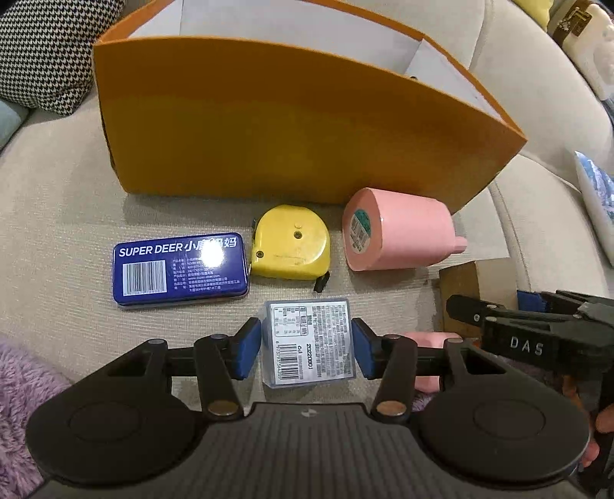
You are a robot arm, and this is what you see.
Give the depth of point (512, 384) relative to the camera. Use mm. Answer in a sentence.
The depth at point (512, 384) is 57 mm.
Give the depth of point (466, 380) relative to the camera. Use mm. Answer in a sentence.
The depth at point (466, 380) is 65 mm.
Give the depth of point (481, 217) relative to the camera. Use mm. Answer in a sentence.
The depth at point (481, 217) is 279 mm.
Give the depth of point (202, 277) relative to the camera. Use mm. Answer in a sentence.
The depth at point (202, 277) is 156 mm.
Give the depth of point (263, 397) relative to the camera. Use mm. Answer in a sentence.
The depth at point (263, 397) is 153 mm.
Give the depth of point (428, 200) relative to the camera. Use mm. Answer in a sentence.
The depth at point (428, 200) is 185 mm.
